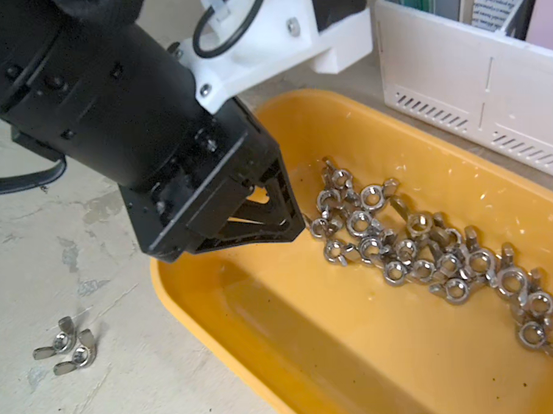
(1) Could you figure out which of point <17, 116> and point <412, 103> is farther away?
Solution: Point <412, 103>.
(2) Could you figure out which of point <40, 101> and point <95, 367> is farther away?
Solution: Point <95, 367>.
(3) Could you figure out which of point <410, 104> and point <303, 30> is farther away?
Solution: Point <410, 104>.
(4) what depth is point <112, 339> at
No need to be exact.
Solution: 32cm.
